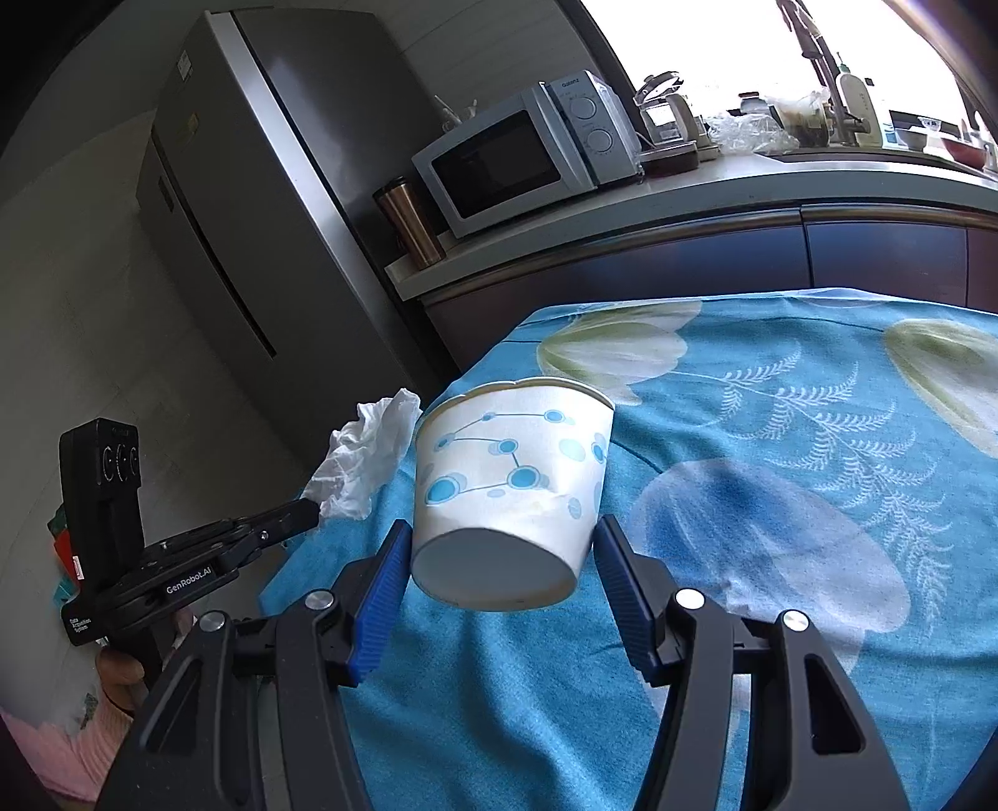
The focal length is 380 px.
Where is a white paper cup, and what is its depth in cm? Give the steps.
Pixel: (511, 460)
Opposite edges: (415, 489), (600, 496)
Apparent size = √((600 − 415)² + (496 − 489)²) = 185 px
Real size ≈ 6.0 cm
Distance from the camera = focal length × real size ÷ apparent size = 380 × 6.0 ÷ 185 = 12.3 cm
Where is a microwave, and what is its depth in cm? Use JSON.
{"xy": [562, 139], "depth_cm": 54.1}
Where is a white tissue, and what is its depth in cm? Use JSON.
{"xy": [365, 454], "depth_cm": 20.5}
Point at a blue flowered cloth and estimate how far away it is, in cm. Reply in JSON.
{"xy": [805, 448], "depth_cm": 15.6}
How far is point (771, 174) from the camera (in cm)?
32.4
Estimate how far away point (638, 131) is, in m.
0.716
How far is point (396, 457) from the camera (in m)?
0.196
